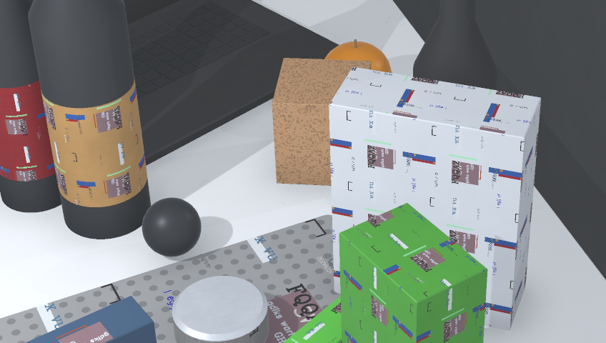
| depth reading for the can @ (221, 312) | 1.18 m |
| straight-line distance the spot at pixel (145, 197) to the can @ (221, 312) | 0.20 m |
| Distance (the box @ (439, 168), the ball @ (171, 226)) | 0.28 m |
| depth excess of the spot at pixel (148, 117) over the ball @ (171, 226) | 0.21 m |
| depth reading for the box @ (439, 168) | 1.12 m |
